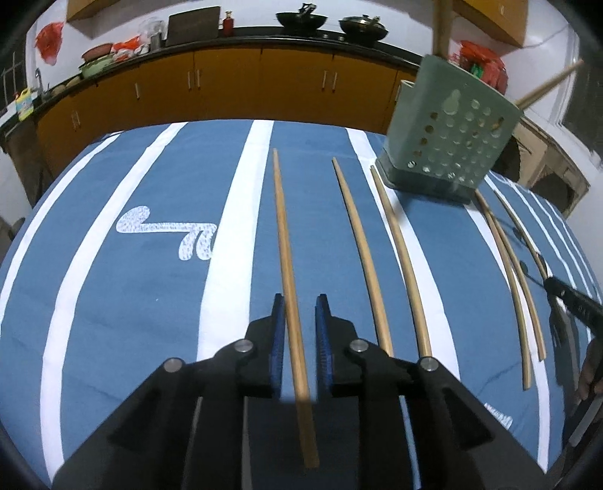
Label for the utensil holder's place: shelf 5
From where this photo was taken, how far away is the perforated grey-green plastic utensil holder at 448,132 (meters)? Digits only. -> 0.165
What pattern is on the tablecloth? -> White stripes on blue
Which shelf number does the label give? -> The label gives shelf 5.
Which is farther from the spot the photo was taken from, the long pale wooden chopstick at 288,271 or the point at 331,80? -> point at 331,80
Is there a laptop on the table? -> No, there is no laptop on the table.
How far is the long pale wooden chopstick at 288,271 located from the perforated grey-green plastic utensil holder at 448,132 (meters)? Digits only. -> 0.192
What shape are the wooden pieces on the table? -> They are long, thin and straight.
